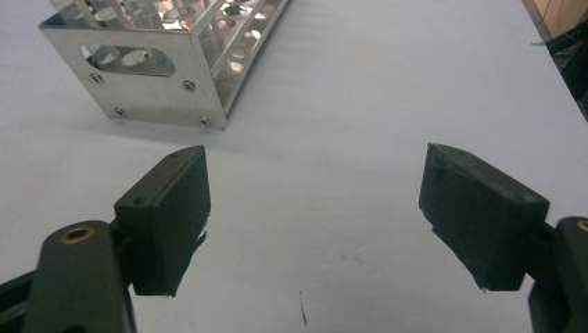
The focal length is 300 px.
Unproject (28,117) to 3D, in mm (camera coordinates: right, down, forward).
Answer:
(-216, -40, 243)

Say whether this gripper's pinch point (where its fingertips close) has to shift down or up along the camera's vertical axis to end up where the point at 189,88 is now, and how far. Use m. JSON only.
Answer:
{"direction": "up", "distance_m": 0.056}

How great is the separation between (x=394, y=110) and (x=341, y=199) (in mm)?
85

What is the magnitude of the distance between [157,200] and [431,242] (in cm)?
13.5

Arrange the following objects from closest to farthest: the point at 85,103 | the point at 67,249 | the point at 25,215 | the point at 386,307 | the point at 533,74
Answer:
the point at 67,249
the point at 386,307
the point at 25,215
the point at 533,74
the point at 85,103

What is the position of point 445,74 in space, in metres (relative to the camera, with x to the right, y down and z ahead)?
(0.120, -0.073, 0.236)

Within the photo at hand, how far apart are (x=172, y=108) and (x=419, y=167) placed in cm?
16.7

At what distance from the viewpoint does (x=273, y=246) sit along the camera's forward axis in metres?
0.157

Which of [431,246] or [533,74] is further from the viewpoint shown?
[533,74]

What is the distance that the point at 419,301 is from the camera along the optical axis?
135mm

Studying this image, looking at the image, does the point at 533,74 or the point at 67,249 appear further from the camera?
the point at 533,74

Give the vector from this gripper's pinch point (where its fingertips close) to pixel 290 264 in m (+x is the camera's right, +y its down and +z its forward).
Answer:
(-0.010, 0.042, 0.038)

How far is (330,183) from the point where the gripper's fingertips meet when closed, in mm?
68

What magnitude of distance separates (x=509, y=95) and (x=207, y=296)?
0.237 meters

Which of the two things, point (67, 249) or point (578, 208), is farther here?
point (578, 208)

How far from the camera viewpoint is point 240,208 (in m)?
0.173

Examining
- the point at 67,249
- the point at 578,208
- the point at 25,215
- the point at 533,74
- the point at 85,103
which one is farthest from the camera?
the point at 85,103

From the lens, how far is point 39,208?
0.602ft

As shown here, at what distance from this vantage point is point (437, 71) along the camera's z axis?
0.787 ft

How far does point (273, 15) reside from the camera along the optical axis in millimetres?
282

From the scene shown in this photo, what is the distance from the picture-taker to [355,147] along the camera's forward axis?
0.195 metres

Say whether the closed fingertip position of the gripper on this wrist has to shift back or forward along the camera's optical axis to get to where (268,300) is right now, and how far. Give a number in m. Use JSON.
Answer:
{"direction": "forward", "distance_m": 0.028}

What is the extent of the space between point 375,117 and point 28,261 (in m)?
0.223

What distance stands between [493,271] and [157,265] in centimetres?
8.1

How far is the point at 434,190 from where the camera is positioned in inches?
3.64

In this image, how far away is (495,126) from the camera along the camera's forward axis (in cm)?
19.6

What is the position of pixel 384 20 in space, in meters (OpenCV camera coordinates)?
(0.092, -0.147, 0.302)
